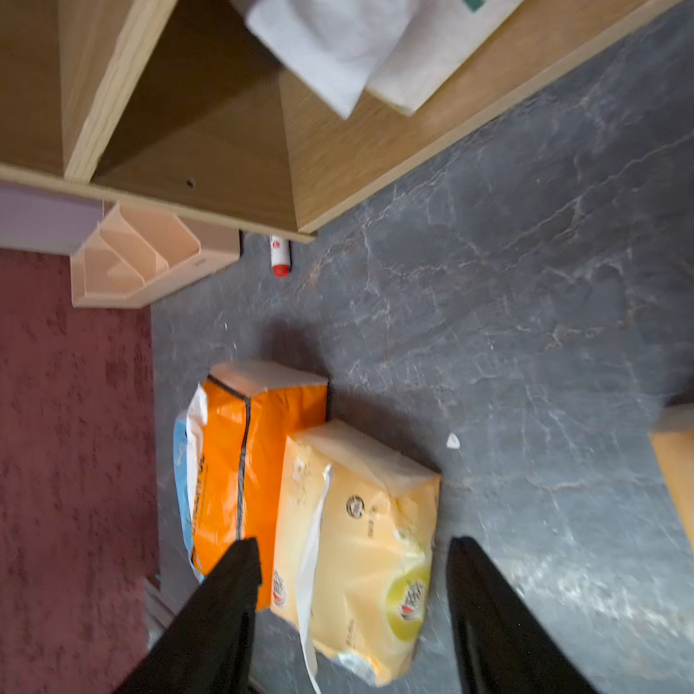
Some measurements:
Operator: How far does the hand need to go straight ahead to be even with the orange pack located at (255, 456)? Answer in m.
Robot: Around 0.142 m to go.
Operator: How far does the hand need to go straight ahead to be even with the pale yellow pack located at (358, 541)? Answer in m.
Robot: Around 0.090 m to go.
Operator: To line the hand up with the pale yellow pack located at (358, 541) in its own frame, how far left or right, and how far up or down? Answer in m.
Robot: It's 0.005 m to the right and 0.109 m down.
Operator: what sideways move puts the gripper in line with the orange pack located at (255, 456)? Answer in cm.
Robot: Best guess: 6.5 cm to the left.
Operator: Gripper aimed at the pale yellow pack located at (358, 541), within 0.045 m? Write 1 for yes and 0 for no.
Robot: 0
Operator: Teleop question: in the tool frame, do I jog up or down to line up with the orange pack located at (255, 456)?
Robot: In the gripper's own frame, the vertical direction toward the orange pack located at (255, 456) is down.
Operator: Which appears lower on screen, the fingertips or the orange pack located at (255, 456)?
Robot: The fingertips are lower in the photo.
